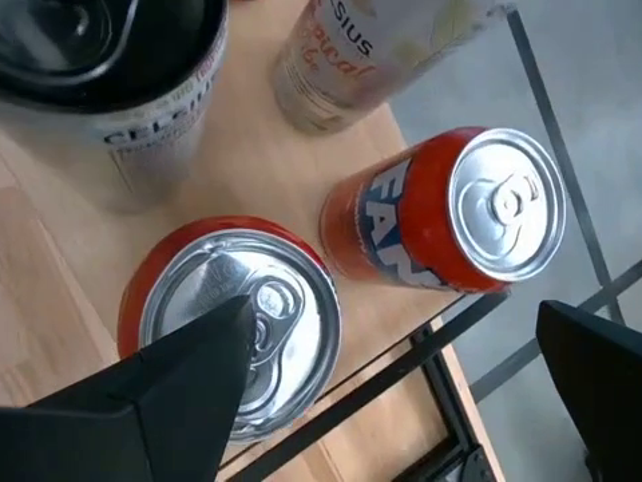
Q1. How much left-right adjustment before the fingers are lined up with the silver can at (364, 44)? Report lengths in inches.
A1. left: 0.4 inches

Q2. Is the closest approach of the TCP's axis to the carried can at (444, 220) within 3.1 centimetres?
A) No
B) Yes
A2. B) Yes

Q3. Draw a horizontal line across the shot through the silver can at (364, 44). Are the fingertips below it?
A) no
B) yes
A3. B) yes

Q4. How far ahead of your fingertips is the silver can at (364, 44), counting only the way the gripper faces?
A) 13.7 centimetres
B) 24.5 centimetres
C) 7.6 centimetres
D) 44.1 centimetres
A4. C) 7.6 centimetres

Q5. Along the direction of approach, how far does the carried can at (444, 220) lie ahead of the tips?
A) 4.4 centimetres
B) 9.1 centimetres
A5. A) 4.4 centimetres

